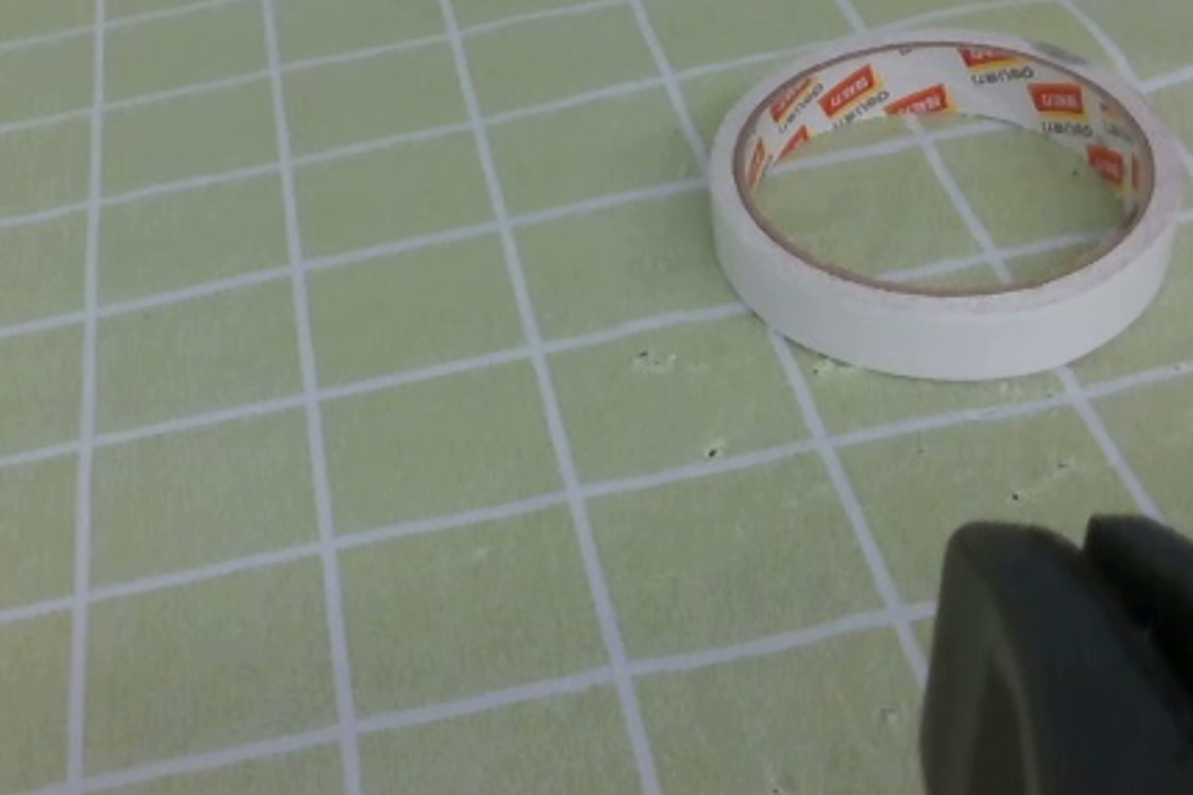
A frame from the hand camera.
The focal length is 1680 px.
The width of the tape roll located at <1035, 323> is 0.092 meters.
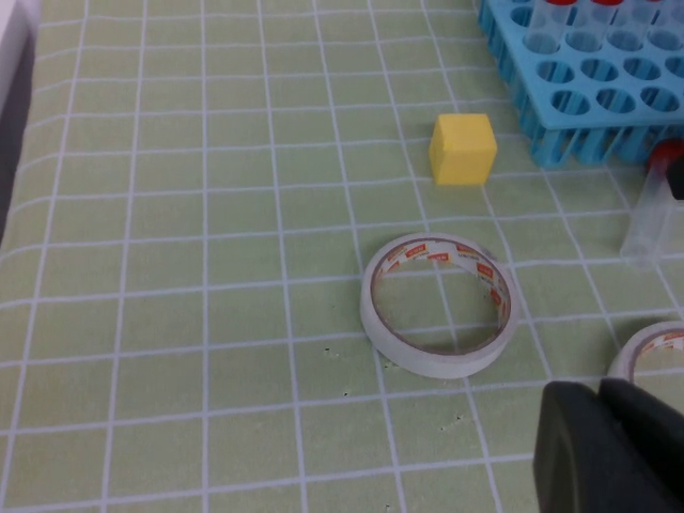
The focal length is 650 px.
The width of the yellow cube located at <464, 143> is 0.050 meters.
